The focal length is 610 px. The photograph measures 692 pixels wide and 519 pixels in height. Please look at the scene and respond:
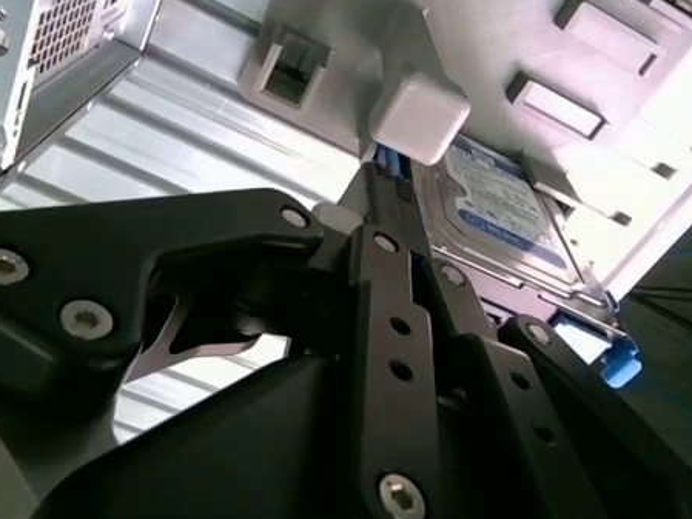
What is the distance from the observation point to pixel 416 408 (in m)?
0.080

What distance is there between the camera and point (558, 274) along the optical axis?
26.8 centimetres

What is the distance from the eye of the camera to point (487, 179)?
1.053ft

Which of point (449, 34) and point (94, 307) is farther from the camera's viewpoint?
point (449, 34)

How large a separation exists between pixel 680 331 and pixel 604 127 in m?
1.341

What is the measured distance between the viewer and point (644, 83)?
346mm

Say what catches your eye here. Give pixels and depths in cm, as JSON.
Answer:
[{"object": "disk", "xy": [506, 214], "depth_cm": 29.4}]

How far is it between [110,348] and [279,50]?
262 mm

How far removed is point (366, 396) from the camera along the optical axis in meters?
0.077

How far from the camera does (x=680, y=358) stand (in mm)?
1538

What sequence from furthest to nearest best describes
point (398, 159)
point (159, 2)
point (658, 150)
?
point (658, 150) → point (159, 2) → point (398, 159)

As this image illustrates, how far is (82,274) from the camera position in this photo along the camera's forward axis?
7.9cm

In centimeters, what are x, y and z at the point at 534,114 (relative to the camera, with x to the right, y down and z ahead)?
(11.0, -8.5, 35.6)

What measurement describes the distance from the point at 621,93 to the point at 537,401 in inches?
12.26

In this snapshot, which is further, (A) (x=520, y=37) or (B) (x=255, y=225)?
(A) (x=520, y=37)

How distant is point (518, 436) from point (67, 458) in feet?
0.186

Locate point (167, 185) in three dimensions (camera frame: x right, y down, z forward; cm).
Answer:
(-11.7, -4.9, 39.7)

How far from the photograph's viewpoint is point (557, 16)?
1.074 ft
